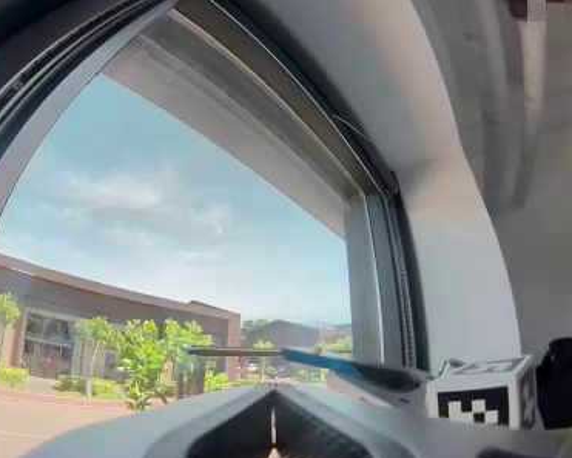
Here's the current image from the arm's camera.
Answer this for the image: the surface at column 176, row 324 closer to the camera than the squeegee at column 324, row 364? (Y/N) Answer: N.
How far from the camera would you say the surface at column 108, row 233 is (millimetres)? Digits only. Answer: 292
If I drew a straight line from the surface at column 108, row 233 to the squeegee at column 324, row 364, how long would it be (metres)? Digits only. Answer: 0.349
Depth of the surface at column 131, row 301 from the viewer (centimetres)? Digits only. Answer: 29.2
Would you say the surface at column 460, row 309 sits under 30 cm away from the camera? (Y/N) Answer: N.
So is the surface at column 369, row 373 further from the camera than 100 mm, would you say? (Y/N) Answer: Y.
